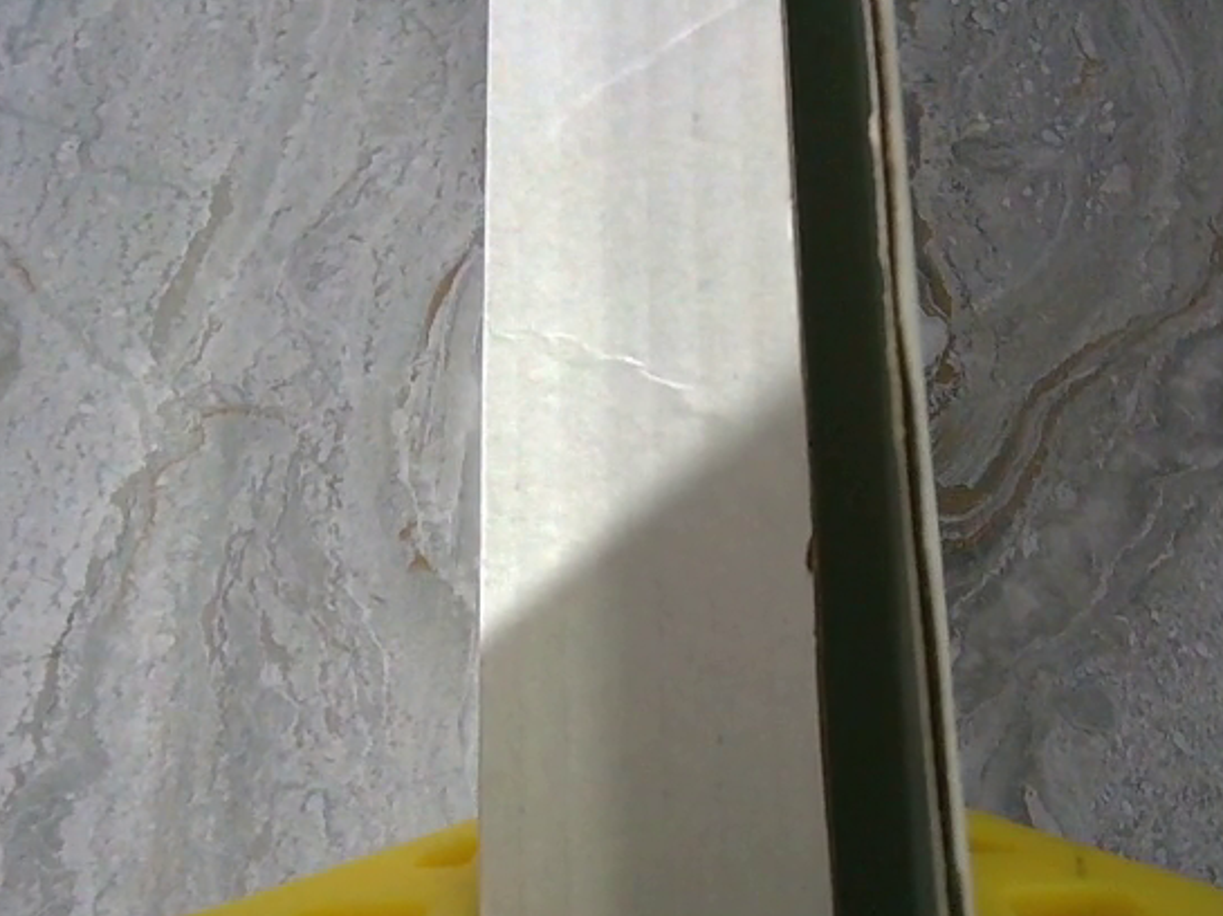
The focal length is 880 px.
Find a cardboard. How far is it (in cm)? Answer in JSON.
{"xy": [667, 878], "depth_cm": 5.9}
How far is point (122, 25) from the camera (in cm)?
21.1
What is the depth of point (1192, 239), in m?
0.230
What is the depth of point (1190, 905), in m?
0.068
